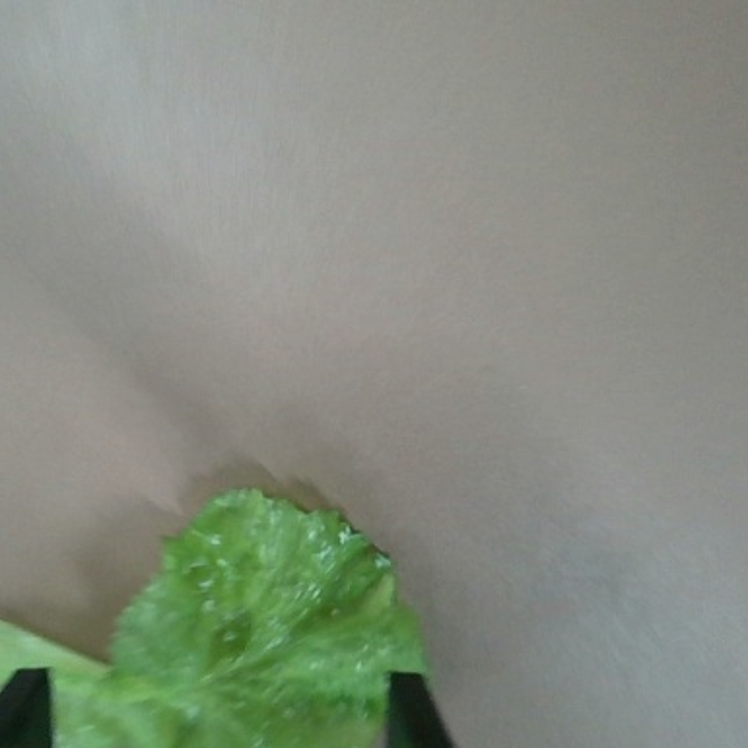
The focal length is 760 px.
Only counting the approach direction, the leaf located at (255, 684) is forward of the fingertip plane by 10.3cm.
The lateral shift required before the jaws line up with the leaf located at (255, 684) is 0.7cm right.
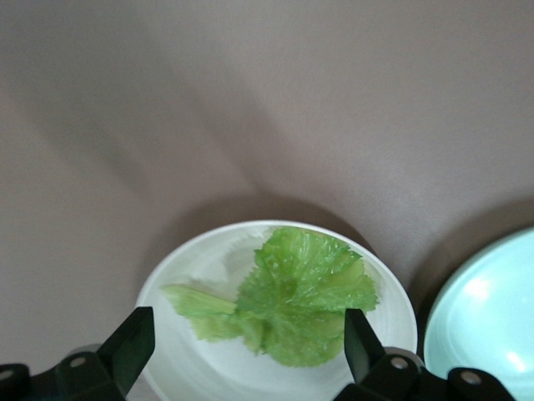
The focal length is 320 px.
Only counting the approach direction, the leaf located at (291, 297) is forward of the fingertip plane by 9.4cm.
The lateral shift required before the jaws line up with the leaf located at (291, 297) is 2.8cm right.
